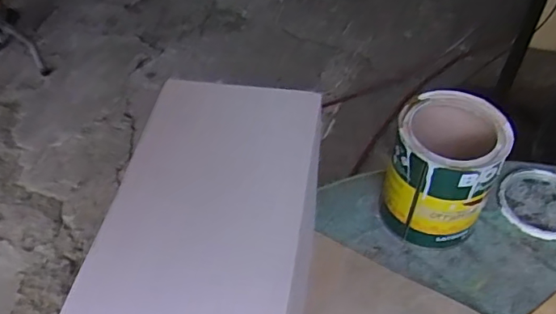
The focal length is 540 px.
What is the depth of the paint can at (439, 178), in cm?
55.8
